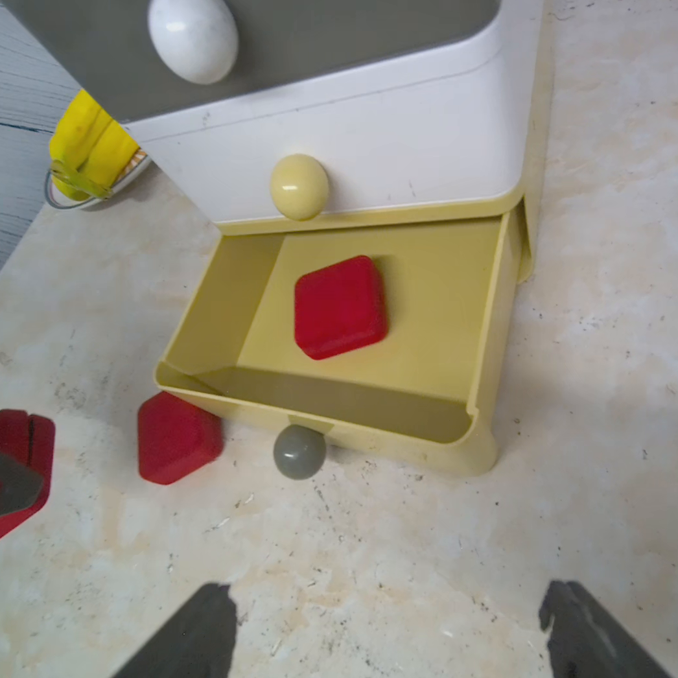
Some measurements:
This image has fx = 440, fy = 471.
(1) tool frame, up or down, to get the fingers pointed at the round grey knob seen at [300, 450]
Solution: Down.
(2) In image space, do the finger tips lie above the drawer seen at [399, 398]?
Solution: No.
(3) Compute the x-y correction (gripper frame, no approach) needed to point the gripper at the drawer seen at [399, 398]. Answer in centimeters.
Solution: 0.4 centimeters to the right, 5.6 centimeters down.
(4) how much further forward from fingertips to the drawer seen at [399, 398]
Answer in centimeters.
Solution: About 15.4 centimeters.
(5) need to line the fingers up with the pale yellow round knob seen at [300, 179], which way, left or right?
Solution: Left.
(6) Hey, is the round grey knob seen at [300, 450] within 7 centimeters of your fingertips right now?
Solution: No.
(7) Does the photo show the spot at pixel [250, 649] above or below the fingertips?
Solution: Below.
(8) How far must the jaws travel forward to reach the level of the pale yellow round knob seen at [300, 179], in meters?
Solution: About 0.155 meters.
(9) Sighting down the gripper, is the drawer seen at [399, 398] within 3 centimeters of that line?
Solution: No.
